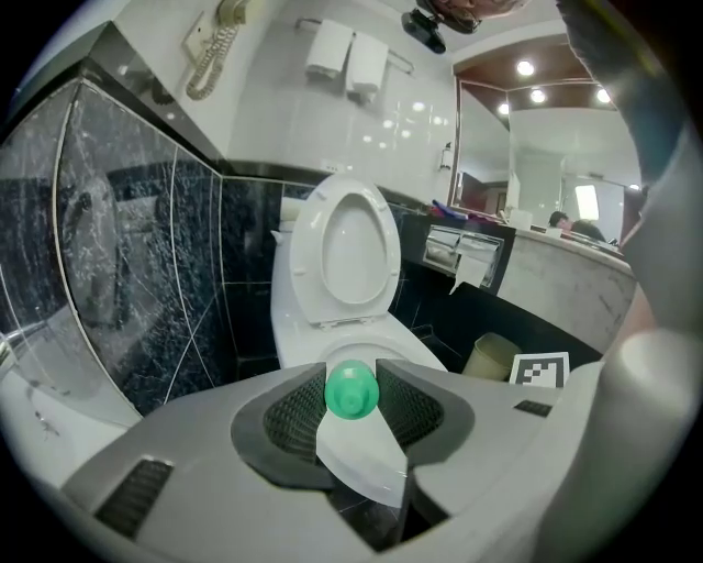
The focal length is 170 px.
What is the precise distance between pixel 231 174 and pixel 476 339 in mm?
1517

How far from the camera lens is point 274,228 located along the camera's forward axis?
1.941ft

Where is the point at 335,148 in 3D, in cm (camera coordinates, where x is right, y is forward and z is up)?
(-4.7, 57.3, 51.7)

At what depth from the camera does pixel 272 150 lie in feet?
1.60

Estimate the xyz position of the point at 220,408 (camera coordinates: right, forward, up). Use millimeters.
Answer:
(-51, 47, -53)

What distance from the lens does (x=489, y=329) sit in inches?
31.74

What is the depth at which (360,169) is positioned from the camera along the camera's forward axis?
64.6 cm

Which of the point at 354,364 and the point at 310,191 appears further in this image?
the point at 310,191

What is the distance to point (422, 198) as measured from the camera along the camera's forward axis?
82.5cm

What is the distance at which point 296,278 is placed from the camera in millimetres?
401

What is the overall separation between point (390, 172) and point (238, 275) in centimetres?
80.8

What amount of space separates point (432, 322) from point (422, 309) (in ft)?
0.59

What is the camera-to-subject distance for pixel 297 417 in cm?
6.9

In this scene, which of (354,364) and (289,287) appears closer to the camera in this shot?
(354,364)

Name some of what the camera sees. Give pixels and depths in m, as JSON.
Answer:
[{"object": "cap", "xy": [353, 390], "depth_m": 0.086}]

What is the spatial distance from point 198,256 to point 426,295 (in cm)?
123.7

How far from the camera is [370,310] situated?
511 millimetres
